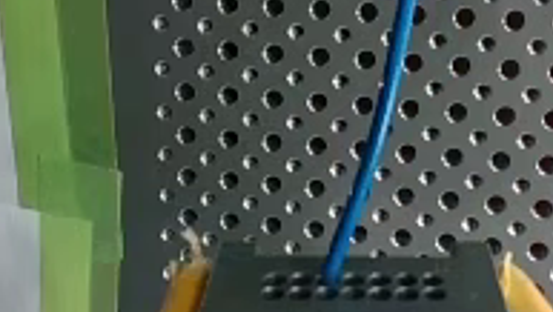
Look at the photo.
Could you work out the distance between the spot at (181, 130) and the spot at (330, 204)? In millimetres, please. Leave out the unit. 75
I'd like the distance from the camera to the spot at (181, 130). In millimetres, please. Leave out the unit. 394
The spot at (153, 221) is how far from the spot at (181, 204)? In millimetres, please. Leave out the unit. 17
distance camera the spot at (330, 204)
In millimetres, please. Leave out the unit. 386
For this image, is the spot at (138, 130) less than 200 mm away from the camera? No.
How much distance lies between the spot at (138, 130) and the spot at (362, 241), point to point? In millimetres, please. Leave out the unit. 113
